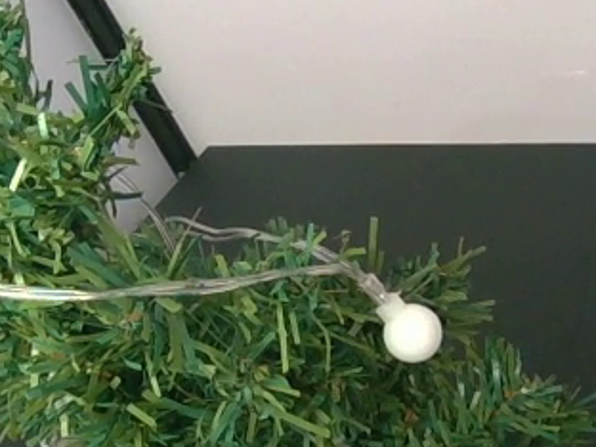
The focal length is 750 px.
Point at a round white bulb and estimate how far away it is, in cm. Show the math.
Position in the image: (411, 325)
Opposite edges: (384, 322), (441, 344)
Apparent span = sqrt((441 - 384)**2 + (344 - 322)**2) = 61 px
Actual span ~ 1.6 cm
Distance from the camera = focal length * actual span / apparent span = 750 * 1.6 / 61 = 19.7 cm
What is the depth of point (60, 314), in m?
0.174
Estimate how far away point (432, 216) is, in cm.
73.7
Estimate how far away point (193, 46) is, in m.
0.870
